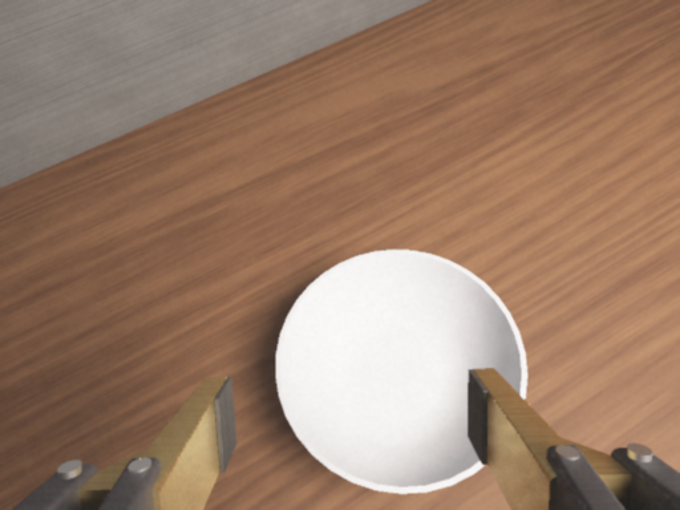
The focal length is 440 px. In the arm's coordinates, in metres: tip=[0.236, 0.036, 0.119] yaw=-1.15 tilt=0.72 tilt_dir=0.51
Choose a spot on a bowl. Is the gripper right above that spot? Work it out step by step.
Bowl: at (393, 368)
Where the gripper would land if it went straight down: (373, 466)
Offset right in the picture ~ 0.018 m
Offset up in the picture ~ 0.071 m
Picture right, in the arm's axes = (cos(yaw), sin(yaw)) = (cos(-1.15), sin(-1.15)) = (0.408, -0.913)
Picture up, in the arm's axes = (-sin(yaw), cos(yaw)) = (0.913, 0.408)
Move = offset right * picture right + offset up * picture up = 0.018 * (0.408, -0.913) + 0.071 * (0.913, 0.408) = (0.072, 0.013) m
New position = tip + move = (0.236, 0.036) + (0.072, 0.013) = (0.308, 0.049) m
Distance to move = sqrt(0.072**2 + 0.013**2) = 0.073 m
Lined up (within 0.02 m)? 0.073 >= 0.02, so no
